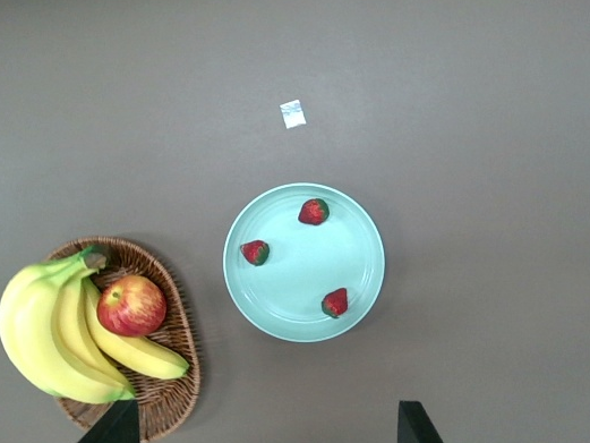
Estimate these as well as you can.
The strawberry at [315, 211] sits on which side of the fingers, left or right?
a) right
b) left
a) right
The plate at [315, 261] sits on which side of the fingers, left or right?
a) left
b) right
b) right
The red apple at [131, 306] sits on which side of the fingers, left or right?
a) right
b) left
b) left
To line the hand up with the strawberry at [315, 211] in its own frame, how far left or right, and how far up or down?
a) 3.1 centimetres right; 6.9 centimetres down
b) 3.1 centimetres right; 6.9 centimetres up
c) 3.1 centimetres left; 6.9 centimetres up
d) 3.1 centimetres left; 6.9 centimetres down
b) 3.1 centimetres right; 6.9 centimetres up
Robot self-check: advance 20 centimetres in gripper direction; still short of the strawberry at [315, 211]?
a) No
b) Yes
b) Yes
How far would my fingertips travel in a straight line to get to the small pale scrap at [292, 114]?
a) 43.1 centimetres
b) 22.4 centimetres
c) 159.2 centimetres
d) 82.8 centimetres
a) 43.1 centimetres
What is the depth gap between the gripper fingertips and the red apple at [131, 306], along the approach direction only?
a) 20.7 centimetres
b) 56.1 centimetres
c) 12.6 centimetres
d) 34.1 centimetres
d) 34.1 centimetres
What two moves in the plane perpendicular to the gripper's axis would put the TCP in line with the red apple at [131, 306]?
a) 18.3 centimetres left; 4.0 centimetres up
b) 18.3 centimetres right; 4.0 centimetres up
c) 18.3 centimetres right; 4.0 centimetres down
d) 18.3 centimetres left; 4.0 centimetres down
d) 18.3 centimetres left; 4.0 centimetres down
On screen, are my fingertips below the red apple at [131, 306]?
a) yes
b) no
a) yes
